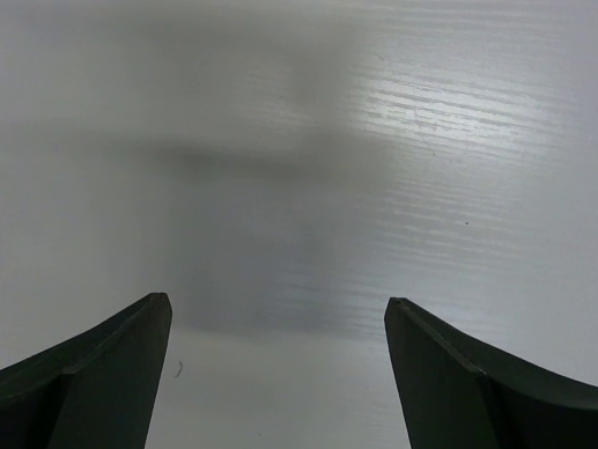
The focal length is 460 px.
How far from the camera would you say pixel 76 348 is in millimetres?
94

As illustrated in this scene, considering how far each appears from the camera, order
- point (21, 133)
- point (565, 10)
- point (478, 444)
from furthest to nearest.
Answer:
point (21, 133) > point (565, 10) > point (478, 444)

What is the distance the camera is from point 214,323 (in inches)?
8.96

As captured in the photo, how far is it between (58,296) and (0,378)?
16.7 centimetres

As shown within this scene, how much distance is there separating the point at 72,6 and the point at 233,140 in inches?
3.45

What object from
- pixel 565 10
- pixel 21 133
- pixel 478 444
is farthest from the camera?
pixel 21 133

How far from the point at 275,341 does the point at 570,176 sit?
15.4 cm

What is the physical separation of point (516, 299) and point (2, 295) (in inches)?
10.17

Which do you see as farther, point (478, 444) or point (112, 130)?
point (112, 130)

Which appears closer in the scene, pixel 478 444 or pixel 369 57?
pixel 478 444

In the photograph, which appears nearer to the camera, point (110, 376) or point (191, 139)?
point (110, 376)

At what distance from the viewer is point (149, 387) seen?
126 mm

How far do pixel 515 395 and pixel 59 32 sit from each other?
0.21m

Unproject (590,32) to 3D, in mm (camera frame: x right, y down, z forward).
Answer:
(114, -75, 184)

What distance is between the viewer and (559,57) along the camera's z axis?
0.19 meters

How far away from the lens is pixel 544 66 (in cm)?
18.8

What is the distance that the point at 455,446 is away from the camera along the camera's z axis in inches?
3.53

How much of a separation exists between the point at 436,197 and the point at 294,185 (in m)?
0.06

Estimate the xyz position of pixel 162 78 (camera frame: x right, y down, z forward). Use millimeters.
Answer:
(-59, -64, 197)

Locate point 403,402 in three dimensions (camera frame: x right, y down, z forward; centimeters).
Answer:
(3.0, 5.1, 12.9)

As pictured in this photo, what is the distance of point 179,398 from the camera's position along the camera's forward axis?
0.24 meters

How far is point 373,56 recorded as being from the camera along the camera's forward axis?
0.19 meters

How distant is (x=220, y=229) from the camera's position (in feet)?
0.70
